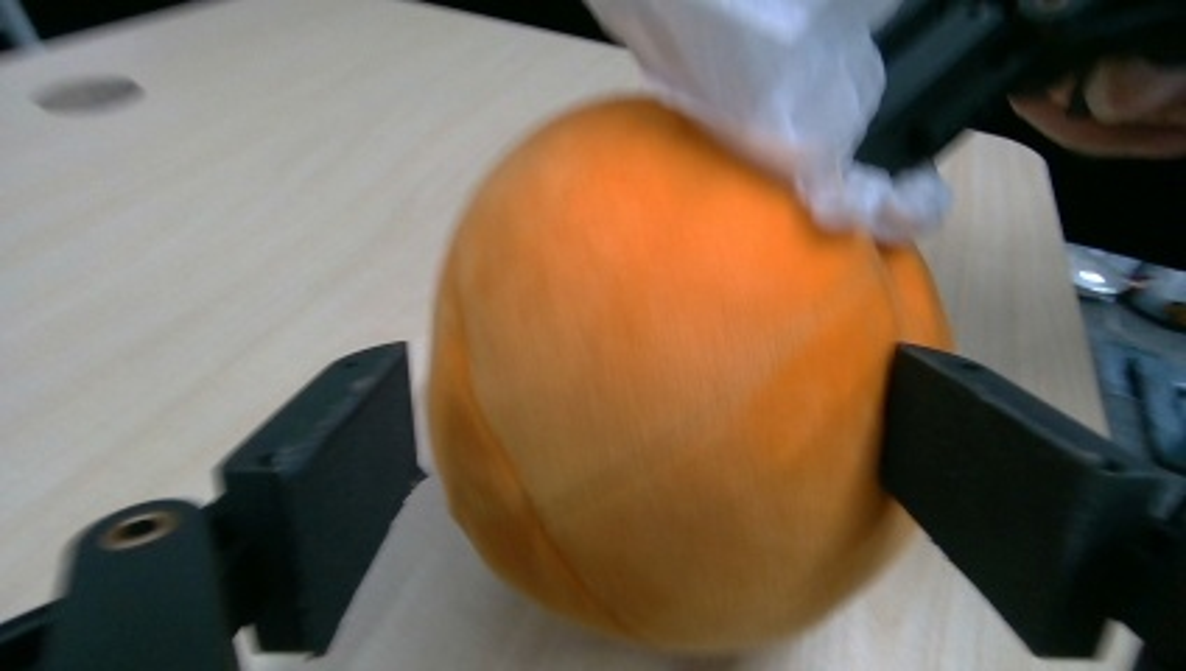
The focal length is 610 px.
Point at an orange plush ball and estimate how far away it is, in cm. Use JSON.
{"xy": [669, 328], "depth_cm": 8.6}
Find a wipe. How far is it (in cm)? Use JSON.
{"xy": [765, 65], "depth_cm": 9.4}
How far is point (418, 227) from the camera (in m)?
0.27
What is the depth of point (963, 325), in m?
0.25
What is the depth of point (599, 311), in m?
0.08
